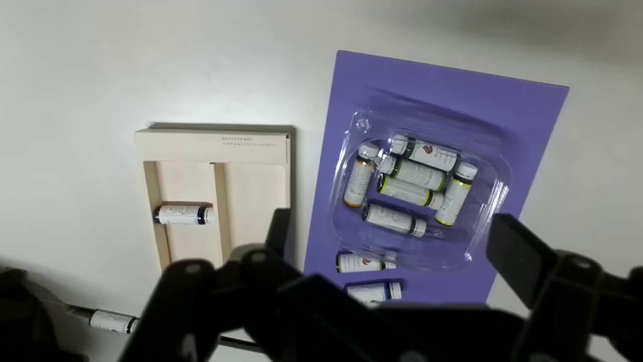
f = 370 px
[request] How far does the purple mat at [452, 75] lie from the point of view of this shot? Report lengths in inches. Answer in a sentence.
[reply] The estimated depth of the purple mat at [452, 75] from the camera is 16.0 inches.
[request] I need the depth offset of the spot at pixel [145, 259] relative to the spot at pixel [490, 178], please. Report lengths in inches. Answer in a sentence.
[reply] The spot at pixel [145, 259] sits deeper in the scene than the spot at pixel [490, 178], by 3.2 inches.
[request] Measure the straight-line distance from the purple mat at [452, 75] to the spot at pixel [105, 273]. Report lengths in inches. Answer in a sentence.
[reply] Measured in 3D, the distance from the purple mat at [452, 75] to the spot at pixel [105, 273] is 21.3 inches.
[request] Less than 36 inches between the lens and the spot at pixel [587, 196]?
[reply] yes
